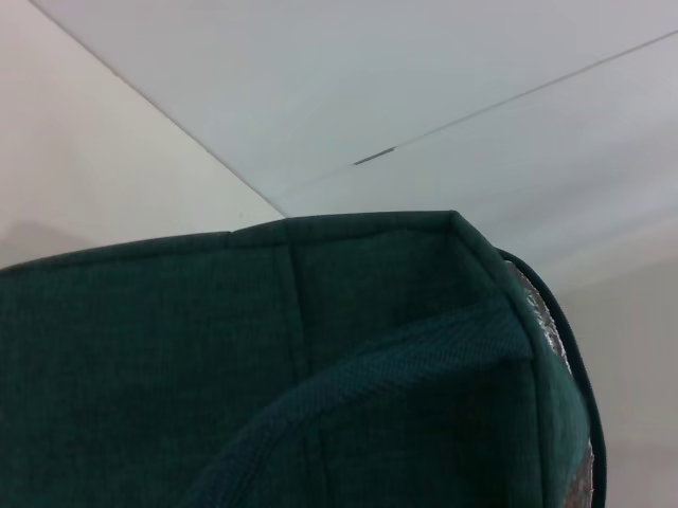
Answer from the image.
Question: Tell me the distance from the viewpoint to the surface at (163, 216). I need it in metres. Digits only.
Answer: 0.448

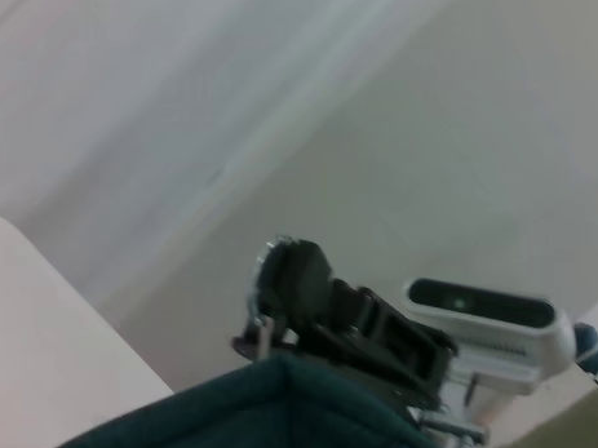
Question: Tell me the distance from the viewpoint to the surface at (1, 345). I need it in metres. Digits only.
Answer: 0.587

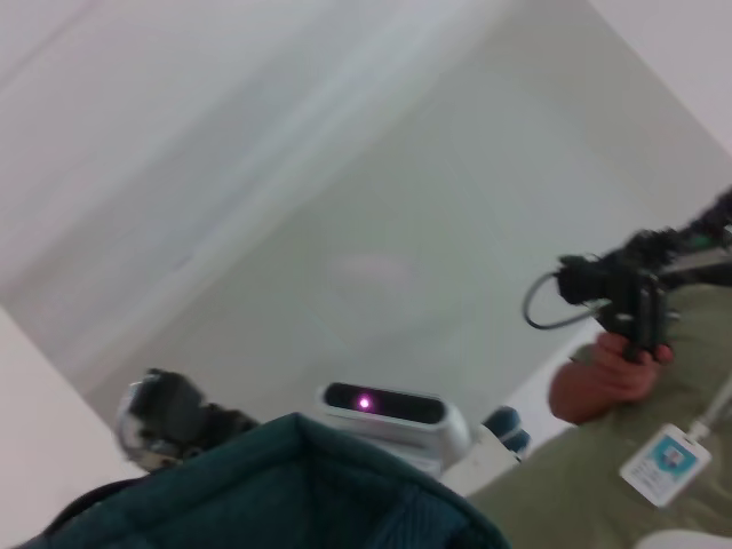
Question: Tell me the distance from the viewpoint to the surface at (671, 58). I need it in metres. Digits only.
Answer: 1.612

